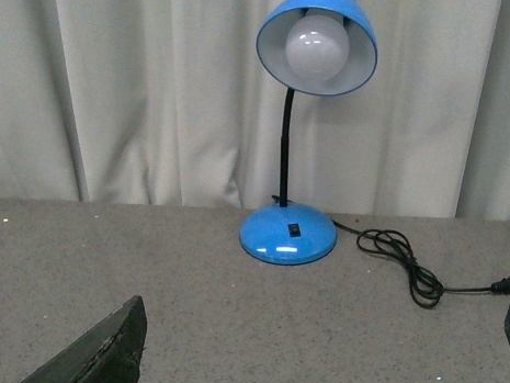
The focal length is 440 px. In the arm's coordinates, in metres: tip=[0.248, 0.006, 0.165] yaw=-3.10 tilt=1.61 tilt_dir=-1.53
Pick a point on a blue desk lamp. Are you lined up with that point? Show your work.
Blue desk lamp: pixel (316, 42)
Spot straight below the gripper: below the picture
Error right in the picture ~ 0.022 m
Error up in the picture ~ 0.332 m
Picture right, in the arm's axes = (cos(yaw), sin(yaw)) = (cos(-3.10), sin(-3.10)) = (-0.999, -0.042)
Picture up, in the arm's axes = (-sin(yaw), cos(yaw)) = (0.042, -0.999)
Move = error right * picture right + error up * picture up = 0.022 * (-0.999, -0.042) + 0.332 * (0.042, -0.999) = (-0.008, -0.333) m
New position = tip + move = (0.248, 0.006) + (-0.008, -0.333) = (0.240, -0.327) m
Distance to move = sqrt((-0.008)**2 + (-0.333)**2) = 0.333 m
Lined up (within 0.02 m)? 0.333 >= 0.02, so no
